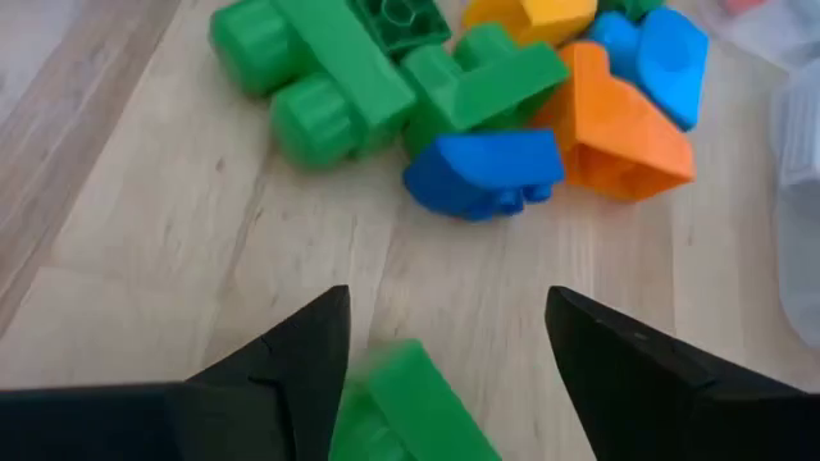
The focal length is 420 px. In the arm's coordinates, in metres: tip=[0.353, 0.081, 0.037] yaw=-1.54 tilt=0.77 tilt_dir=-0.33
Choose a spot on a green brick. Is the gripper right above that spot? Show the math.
Green brick: at (410, 404)
Spot straight below the gripper: (405, 323)
Offset right in the image ≈ -0.006 m
Offset up in the image ≈ -0.026 m
Image right, in the arm's axes = (cos(yaw), sin(yaw)) = (cos(-1.54), sin(-1.54)) = (0.031, -1.000)
Image up, in the arm's axes = (-sin(yaw), cos(yaw)) = (1.000, 0.031)
Move = offset right × image right + offset up × image up = -0.006 × (0.031, -1.000) + (-0.026) × (1.000, 0.031) = (-0.026, 0.005) m
Target = tip + move = (0.353, 0.081) + (-0.026, 0.005) = (0.327, 0.086) m
Distance to move = √((-0.026)² + 0.005²) = 0.026 m
Lined up (within 0.02 m)? 0.026 ≥ 0.02, so no
